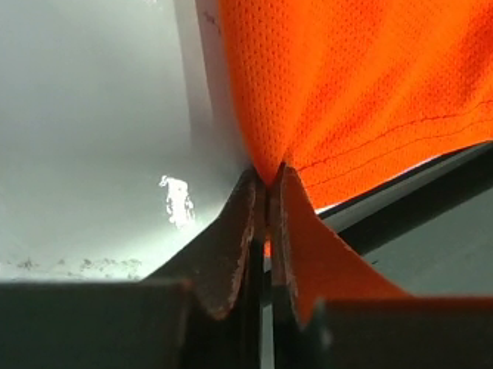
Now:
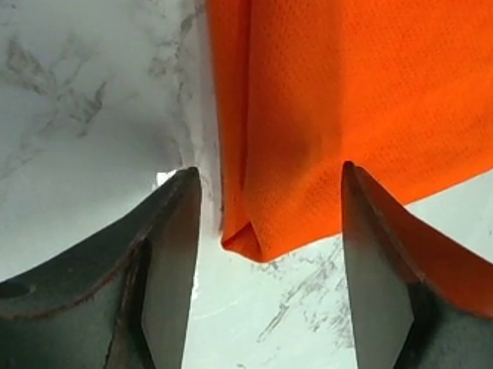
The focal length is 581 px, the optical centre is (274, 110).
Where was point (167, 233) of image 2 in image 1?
on the gripper
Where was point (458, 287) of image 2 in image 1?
on the gripper
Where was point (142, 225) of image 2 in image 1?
on the gripper
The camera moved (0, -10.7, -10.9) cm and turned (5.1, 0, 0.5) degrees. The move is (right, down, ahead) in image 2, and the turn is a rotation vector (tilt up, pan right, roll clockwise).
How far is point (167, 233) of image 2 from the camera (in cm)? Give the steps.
Match in image 1: it moves with the camera, so can't triangulate
Depth ≈ 10.3 cm
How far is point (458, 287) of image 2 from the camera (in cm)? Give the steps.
Match in image 1: it moves with the camera, so can't triangulate
Depth ≈ 7.8 cm
